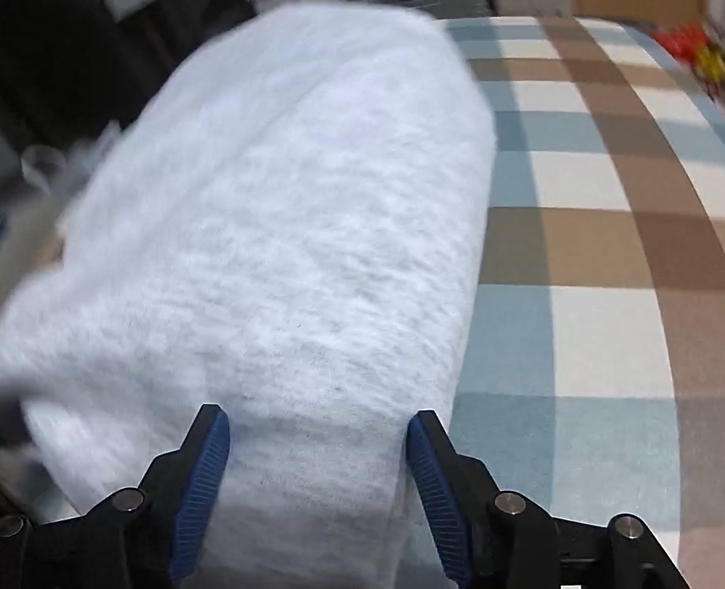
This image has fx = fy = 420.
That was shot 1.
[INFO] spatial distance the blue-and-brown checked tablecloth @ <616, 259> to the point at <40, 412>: 30.1 cm
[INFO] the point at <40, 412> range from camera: 12.5 cm
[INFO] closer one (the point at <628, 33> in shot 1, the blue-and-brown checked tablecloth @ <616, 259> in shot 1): the blue-and-brown checked tablecloth @ <616, 259> in shot 1
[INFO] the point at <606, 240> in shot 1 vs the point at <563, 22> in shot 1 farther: the point at <563, 22> in shot 1
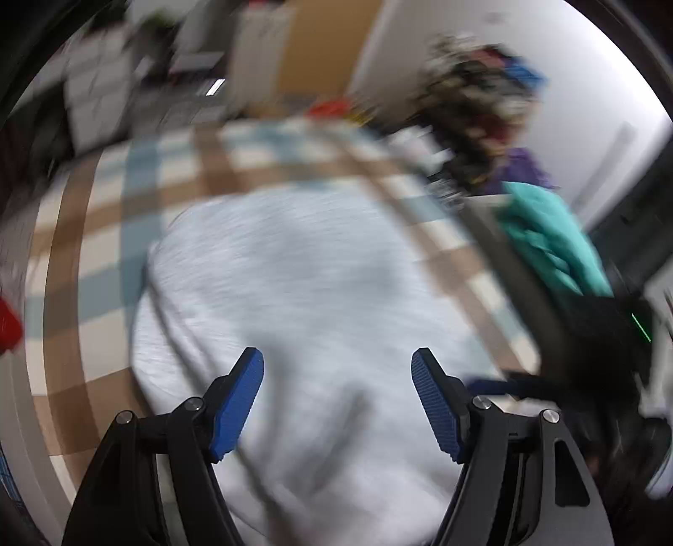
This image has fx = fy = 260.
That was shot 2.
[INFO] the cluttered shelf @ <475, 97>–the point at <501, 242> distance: 111.4 cm
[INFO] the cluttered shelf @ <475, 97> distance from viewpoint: 91.7 cm
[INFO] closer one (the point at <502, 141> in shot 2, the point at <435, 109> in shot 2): the point at <502, 141> in shot 2
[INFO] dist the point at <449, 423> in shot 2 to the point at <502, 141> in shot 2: 142.0 cm
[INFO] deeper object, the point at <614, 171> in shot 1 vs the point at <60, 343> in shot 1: the point at <614, 171> in shot 1
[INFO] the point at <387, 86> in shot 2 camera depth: 149.7 cm
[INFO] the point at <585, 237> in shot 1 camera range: 23.7 cm
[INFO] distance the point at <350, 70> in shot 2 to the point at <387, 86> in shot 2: 36.9 cm
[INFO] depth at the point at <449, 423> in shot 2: 6.7 cm
